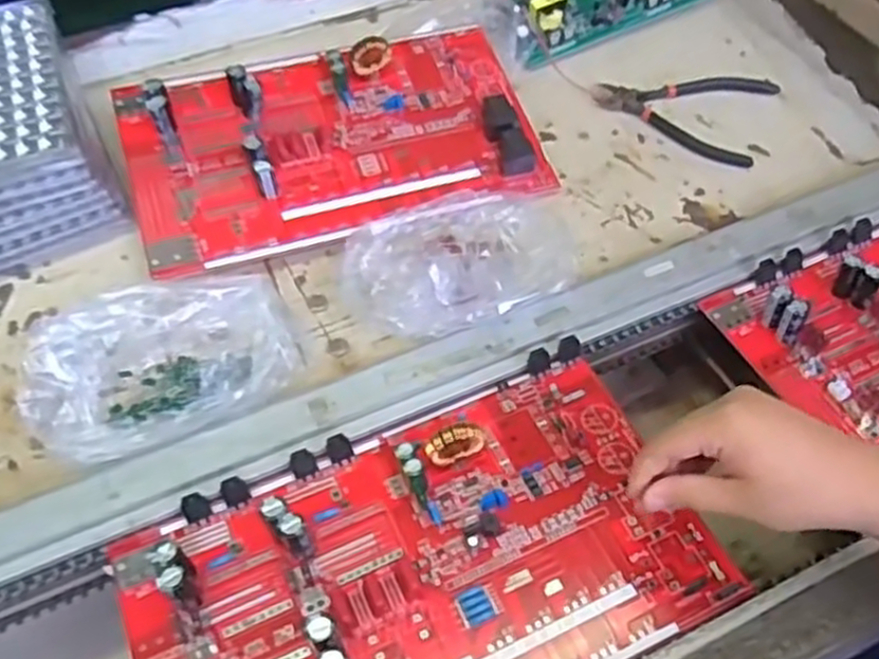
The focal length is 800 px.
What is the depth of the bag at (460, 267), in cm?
57.4
